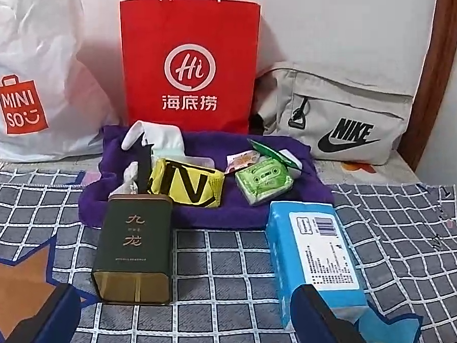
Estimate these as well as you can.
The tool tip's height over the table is 19.5 cm.
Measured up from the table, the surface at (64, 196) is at 0.0 cm.
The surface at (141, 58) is 16.8 cm above the table.
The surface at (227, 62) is 16.8 cm above the table.
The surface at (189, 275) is 0.0 cm above the table.
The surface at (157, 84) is 12.2 cm above the table.
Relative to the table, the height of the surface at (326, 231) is 5.8 cm.
